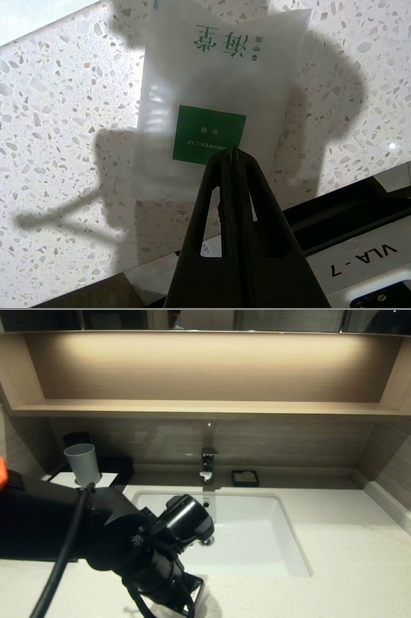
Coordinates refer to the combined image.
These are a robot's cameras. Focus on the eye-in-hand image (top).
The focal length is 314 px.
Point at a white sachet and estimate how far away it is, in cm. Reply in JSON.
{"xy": [214, 90], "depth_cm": 12.9}
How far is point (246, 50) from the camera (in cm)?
11.9
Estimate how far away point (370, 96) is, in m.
0.154
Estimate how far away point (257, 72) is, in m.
0.126
